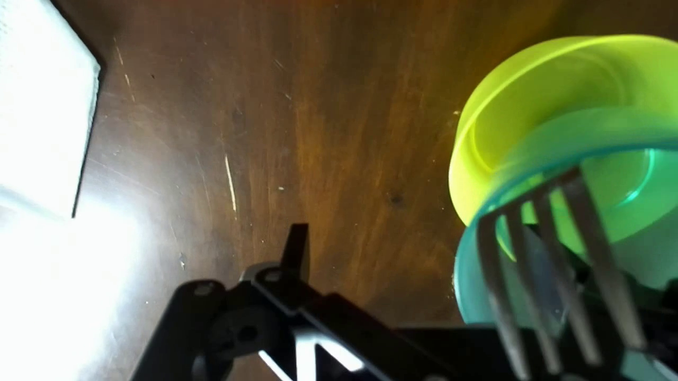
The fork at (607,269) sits 11.4 cm from the camera.
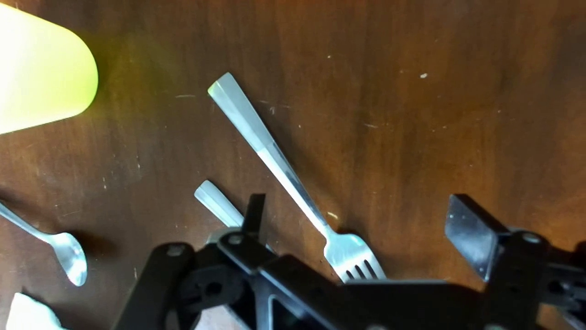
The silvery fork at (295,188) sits 21.5 cm from the camera.
